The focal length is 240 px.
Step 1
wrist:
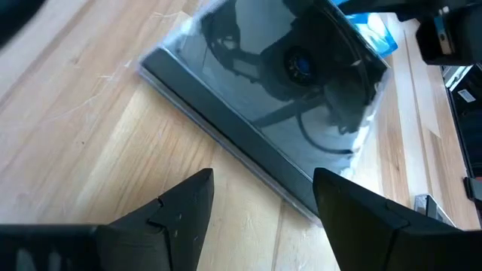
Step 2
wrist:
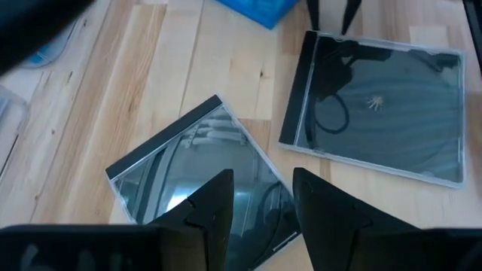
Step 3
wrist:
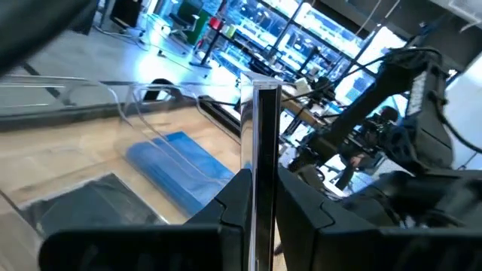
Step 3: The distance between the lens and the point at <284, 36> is 4.055 m.
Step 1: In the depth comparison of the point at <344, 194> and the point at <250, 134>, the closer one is the point at <344, 194>.
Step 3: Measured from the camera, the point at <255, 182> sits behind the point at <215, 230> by 0.062 m.
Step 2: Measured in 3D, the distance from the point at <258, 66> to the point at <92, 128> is 0.186 m.
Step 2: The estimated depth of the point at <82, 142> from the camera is 0.248 m.
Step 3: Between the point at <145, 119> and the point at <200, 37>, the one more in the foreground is the point at <145, 119>.
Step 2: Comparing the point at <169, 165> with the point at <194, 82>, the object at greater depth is the point at <194, 82>.
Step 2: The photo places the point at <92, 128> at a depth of 0.253 m.
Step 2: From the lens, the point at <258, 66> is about 0.261 m away.
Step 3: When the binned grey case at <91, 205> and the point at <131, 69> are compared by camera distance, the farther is the point at <131, 69>.
